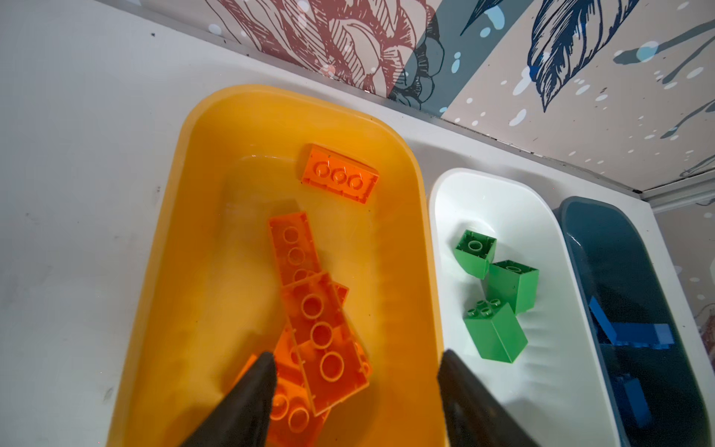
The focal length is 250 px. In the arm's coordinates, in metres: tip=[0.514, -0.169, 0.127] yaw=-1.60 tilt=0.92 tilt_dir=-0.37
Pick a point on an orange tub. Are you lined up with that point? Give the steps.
Orange tub: pixel (216, 194)
Spot straight below the gripper: (310, 349)
Offset right in the picture ≈ -0.069 m
Offset up in the picture ≈ 0.099 m
Picture right, in the arm's axes = (cos(yaw), sin(yaw)) = (cos(-1.60), sin(-1.60)) = (-0.029, -1.000)
Picture up, in the arm's axes = (-sin(yaw), cos(yaw)) = (1.000, -0.029)
Move = offset right · picture right + offset up · picture up = -0.069 · (-0.029, -1.000) + 0.099 · (1.000, -0.029) = (0.101, 0.066) m
New position = tip + move = (0.514, -0.169) + (0.101, 0.066) = (0.615, -0.103) m
Distance to move = √(0.101² + 0.066²) = 0.121 m
Lined up (within 0.02 m)? 0.121 ≥ 0.02, so no
